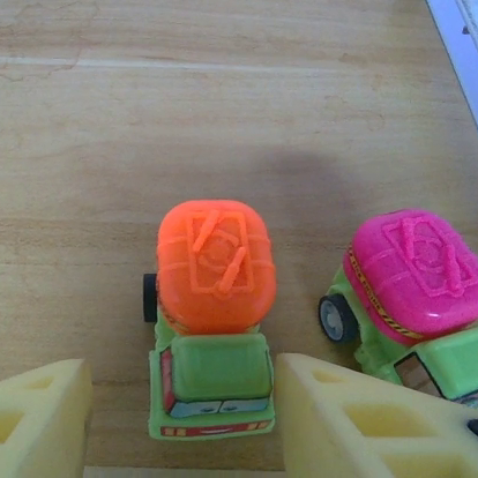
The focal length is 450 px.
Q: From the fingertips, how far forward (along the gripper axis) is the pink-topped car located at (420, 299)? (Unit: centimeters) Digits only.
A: 0.8
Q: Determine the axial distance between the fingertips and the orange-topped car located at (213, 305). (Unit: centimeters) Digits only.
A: 0.5
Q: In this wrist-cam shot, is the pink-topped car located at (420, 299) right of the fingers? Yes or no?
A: Yes
